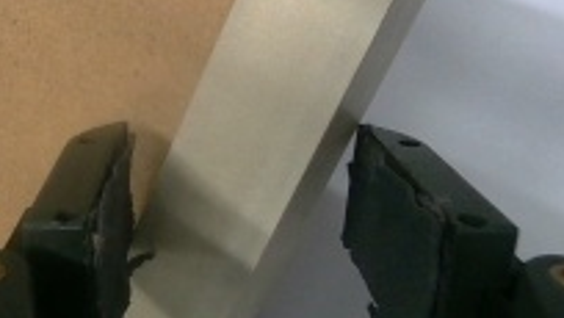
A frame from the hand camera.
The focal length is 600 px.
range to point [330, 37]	8.4 centimetres
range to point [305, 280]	17.3 centimetres
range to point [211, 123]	9.0 centimetres
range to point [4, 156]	12.2 centimetres
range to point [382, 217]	9.0 centimetres
